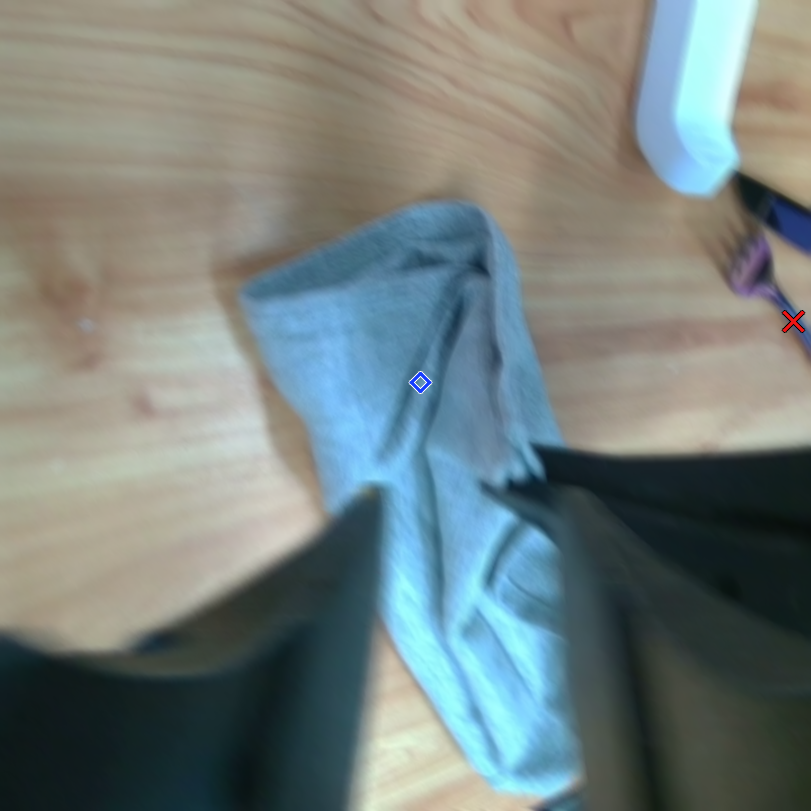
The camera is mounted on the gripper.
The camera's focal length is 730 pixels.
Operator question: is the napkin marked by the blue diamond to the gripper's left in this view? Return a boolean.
true

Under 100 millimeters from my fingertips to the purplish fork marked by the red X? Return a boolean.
false

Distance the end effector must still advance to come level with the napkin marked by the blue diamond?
65 millimeters

